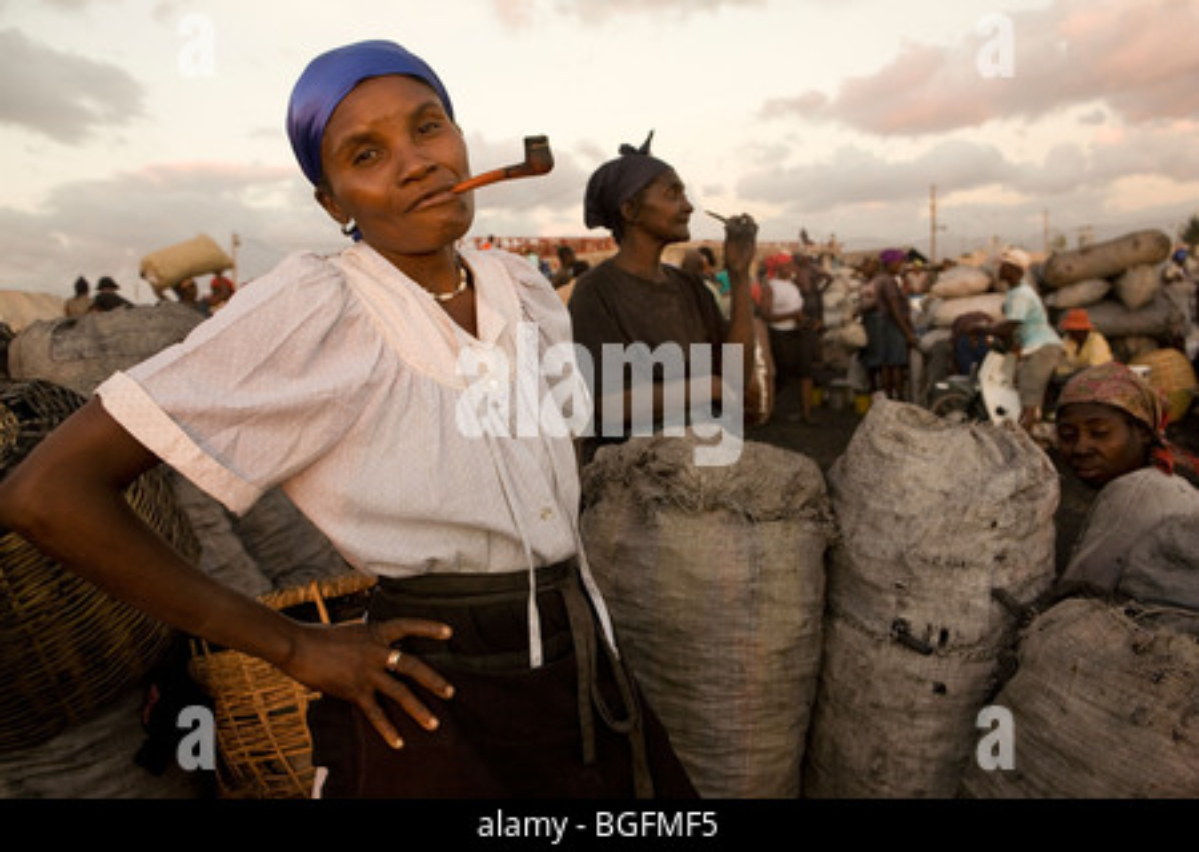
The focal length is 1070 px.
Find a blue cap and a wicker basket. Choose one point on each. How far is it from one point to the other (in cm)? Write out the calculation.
Blue cap: pixel (339, 86), depth ≈ 128.0 cm
Wicker basket: pixel (270, 698), depth ≈ 177.8 cm
Gap in the image plane ≈ 89.2 cm
Depth gap = 177.8 − 128.0 = 49.8 cm
Distance = √(gap in the image plane² + depth gap²) = √(89.2² + 49.8²) = 102.2 cm
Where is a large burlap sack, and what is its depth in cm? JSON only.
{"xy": [923, 595], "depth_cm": 197.0}
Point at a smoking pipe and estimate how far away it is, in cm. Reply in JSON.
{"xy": [520, 169], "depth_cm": 132.3}
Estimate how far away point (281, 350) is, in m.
1.16
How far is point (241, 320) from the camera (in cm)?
114.7
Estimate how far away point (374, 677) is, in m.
1.20
